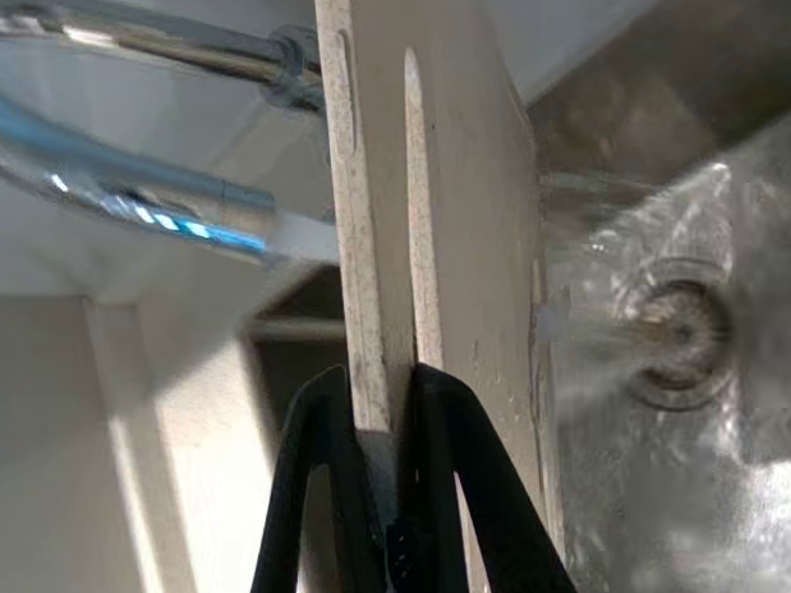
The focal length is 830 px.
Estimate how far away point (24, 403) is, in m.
0.770
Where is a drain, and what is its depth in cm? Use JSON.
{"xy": [675, 307], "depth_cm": 64.7}
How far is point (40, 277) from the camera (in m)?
0.771
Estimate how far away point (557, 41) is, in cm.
44.6
